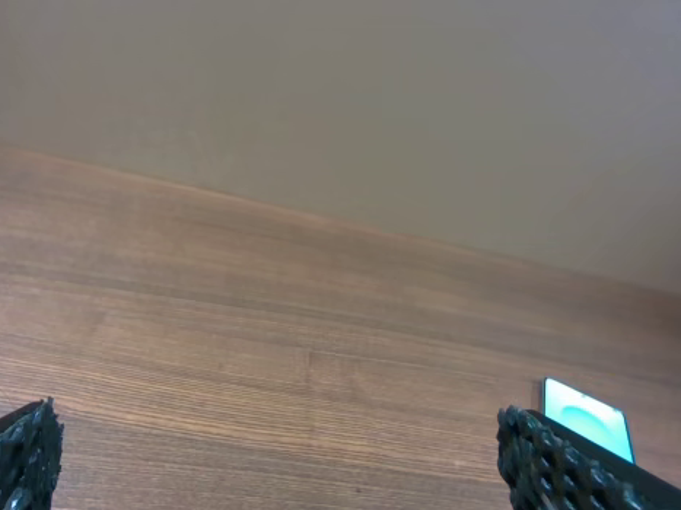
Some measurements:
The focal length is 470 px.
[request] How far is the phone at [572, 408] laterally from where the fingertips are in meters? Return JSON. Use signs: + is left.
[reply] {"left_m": -0.240}
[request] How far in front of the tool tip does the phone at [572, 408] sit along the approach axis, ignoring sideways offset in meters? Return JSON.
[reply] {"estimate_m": 0.232}
